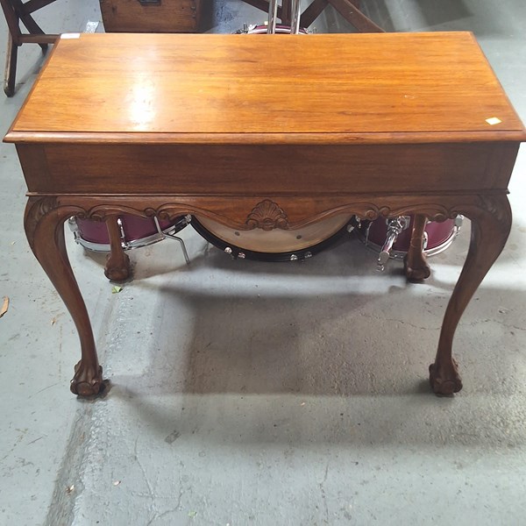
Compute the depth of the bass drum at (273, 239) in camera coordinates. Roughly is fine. about 2.5 m
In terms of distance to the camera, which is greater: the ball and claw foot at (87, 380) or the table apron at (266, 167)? the ball and claw foot
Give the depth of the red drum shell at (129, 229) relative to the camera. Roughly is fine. about 2.5 m
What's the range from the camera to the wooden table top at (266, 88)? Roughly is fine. about 2.0 m
